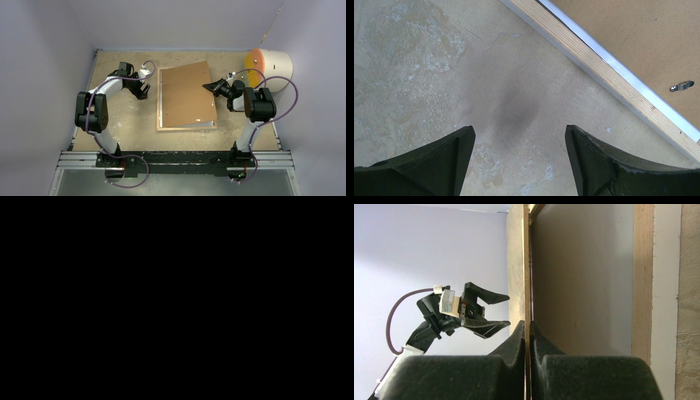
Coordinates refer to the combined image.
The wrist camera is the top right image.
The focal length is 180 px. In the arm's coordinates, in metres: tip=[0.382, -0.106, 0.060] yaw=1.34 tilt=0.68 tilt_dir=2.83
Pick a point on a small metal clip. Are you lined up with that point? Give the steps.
Small metal clip: at (682, 86)
Going straight down, the gripper lands at: (519, 115)
Gap right in the image ≈ 0.192 m
Gap up in the image ≈ 0.033 m
Image right, in the arm's axes = (cos(yaw), sin(yaw)) = (cos(1.34), sin(1.34)) = (0.229, 0.973)
Image up, in the arm's axes = (-sin(yaw), cos(yaw)) = (-0.973, 0.229)
Move = gap right * image right + gap up * image up = 0.192 * (0.229, 0.973) + 0.033 * (-0.973, 0.229) = (0.012, 0.194) m
Goal = tip + move = (0.382, -0.106) + (0.012, 0.194) = (0.394, 0.088) m
Distance to move = sqrt(0.012^2 + 0.194^2) = 0.194 m
Lined up (within 0.02 m)? 0.194 >= 0.02, so no
